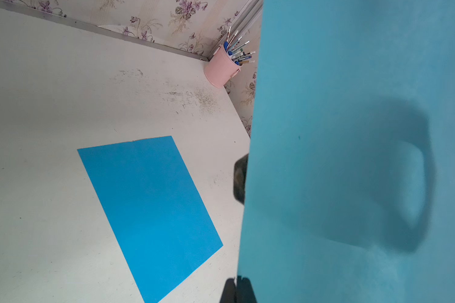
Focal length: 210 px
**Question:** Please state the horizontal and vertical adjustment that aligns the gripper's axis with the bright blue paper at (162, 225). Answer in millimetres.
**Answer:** The gripper should go 161 mm to the left and 200 mm down.

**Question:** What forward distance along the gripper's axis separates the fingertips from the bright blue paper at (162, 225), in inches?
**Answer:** 10.8 in or so.

